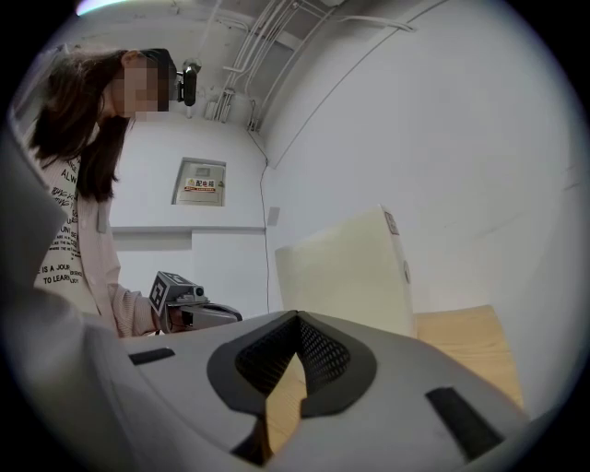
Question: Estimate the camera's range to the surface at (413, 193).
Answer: The depth is 0.421 meters.

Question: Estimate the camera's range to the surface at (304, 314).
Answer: The depth is 0.101 meters.

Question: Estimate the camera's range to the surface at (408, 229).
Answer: The depth is 0.446 meters.

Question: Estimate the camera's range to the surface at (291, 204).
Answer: The depth is 1.053 meters.

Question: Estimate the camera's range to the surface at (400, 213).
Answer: The depth is 0.469 meters.

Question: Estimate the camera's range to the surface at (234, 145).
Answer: The depth is 1.268 meters.

